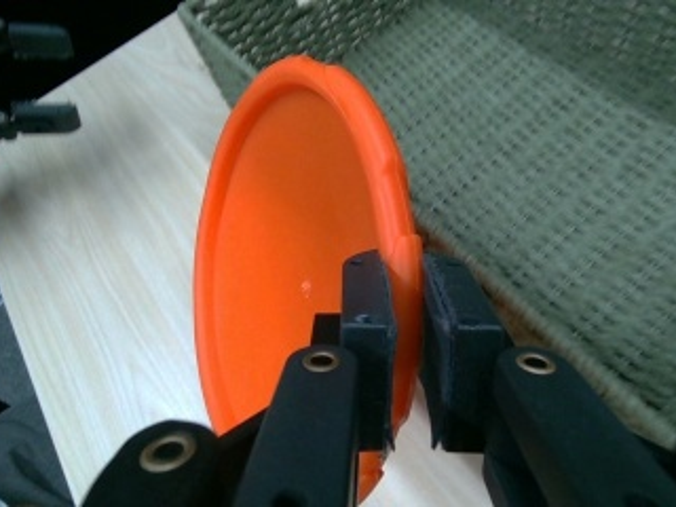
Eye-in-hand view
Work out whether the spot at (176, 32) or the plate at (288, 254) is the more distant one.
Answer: spot at (176, 32)
